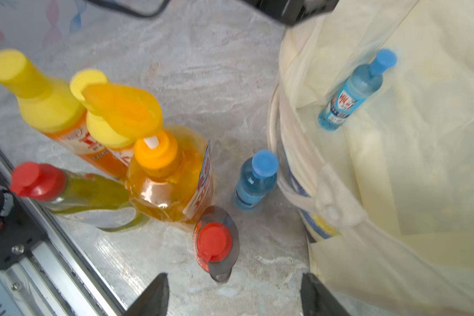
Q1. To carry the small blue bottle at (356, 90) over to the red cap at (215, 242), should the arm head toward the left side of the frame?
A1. yes

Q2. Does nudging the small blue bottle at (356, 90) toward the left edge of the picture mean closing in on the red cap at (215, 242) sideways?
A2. yes

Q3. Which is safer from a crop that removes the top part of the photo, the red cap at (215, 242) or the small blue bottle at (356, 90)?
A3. the red cap

